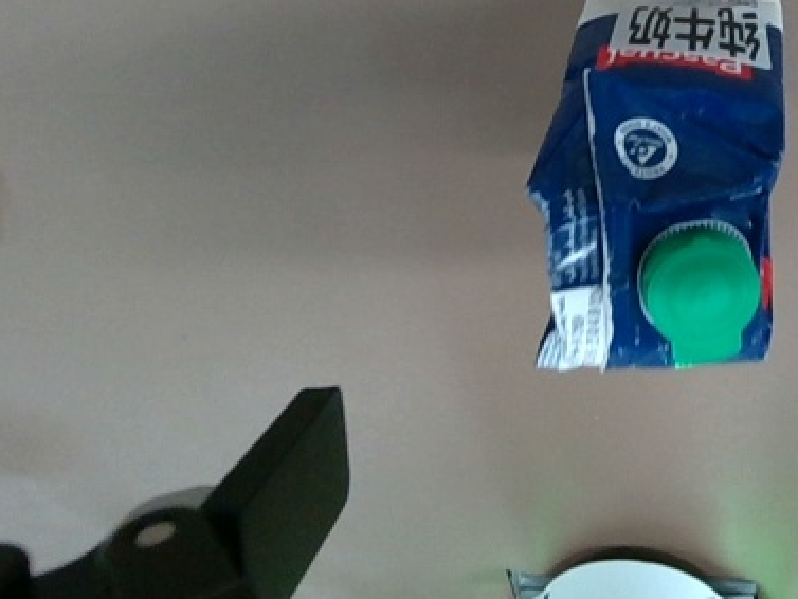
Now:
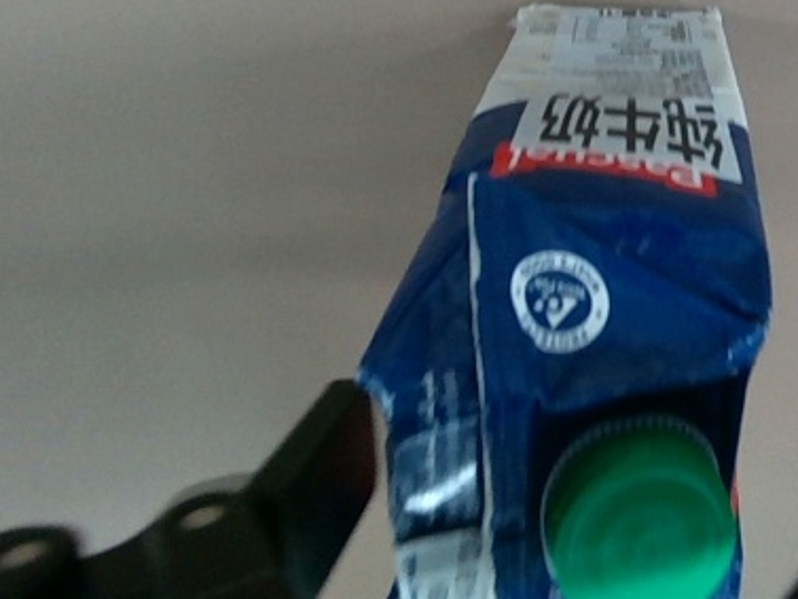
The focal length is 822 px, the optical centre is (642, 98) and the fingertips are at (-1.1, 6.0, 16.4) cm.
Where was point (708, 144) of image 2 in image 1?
[748, 43]
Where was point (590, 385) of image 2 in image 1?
[666, 198]
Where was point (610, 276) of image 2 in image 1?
[678, 132]
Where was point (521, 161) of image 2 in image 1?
[617, 59]
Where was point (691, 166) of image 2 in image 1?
[734, 58]
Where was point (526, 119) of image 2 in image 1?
[618, 27]
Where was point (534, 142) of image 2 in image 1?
[624, 45]
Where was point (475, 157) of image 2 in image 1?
[583, 57]
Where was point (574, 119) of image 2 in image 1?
[652, 27]
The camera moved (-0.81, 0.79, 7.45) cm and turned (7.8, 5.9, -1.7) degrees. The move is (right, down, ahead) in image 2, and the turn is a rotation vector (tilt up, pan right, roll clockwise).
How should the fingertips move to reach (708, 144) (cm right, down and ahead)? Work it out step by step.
Match in image 1: (748, 43)
Lens distortion: small
Corrected for the turn = (748, 43) rotated by (-7.8, -5.9, 1.7) degrees = (663, 157)
Parallax in x = 663 - 708 = -45 px
Pixels from centre = 663 - 642 = 21 px
Depth = (focal length * move right - pixels from centre * move ahead) / parallax = (822 * (-0.81) - 21 * 7.45) / (-45) = (-665.82 - 156.45) / (-45) = -822.27 / (-45) = 18.3 cm
Right of the camera = (x - centre x) * depth / focal length = (708 - 642) * 18.3 / 822 = 1.5 cm
Down from the camera = (y - centre y) * depth / focal length = (144 - 98) * 18.3 / 822 = 1.0 cm
Offset = (right, down, depth) - fingertips = (1.5, 1.0, 18.3) - (-1.1, 6.0, 16.4) = (2.6, -5.0, 1.9) cm
Would closing now pinch that exact spot? no
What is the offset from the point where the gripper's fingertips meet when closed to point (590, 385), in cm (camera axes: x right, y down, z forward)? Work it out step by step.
Match in image 1: (666, 198)
Lens distortion: small
Corrected for the turn = (666, 198) rotated by (-7.8, -5.9, 1.7) degrees = (576, 314)
Parallax in y = 314 - 385 = -71 px
Pixels from centre = 314 - 98 = 216 px
Depth = (focal length * move down - pixels from centre * move ahead) / parallax = (822 * 0.79 - 216 * 7.45) / (-71) = (649.38 - 1609.2) / (-71) = -959.82 / (-71) = 13.5 cm
Right of the camera = (x - centre x) * depth / focal length = (590 - 642) * 13.5 / 822 = -0.9 cm
Down from the camera = (y - centre y) * depth / focal length = (385 - 98) * 13.5 / 822 = 4.7 cm
Offset = (right, down, depth) - fingertips = (-0.9, 4.7, 13.5) - (-1.1, 6.0, 16.4) = (0.2, -1.3, -2.9) cm
Would closing now pinch that exact spot? maybe
